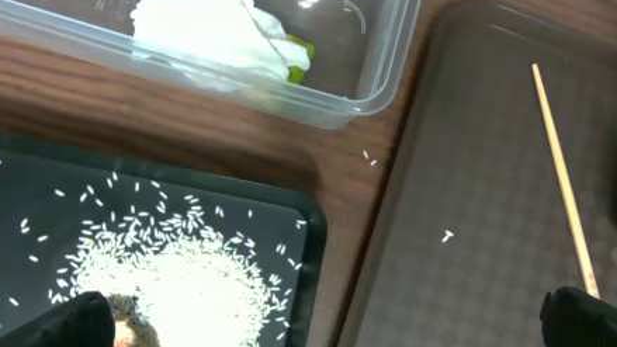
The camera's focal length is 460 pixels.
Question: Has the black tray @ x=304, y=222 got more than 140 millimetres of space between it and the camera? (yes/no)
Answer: yes

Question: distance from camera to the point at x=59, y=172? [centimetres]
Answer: 32.7 centimetres

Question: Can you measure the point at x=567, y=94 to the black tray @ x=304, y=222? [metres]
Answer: 0.240 metres

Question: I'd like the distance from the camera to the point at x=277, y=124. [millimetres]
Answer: 346 millimetres

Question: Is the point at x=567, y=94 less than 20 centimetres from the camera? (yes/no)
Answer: no

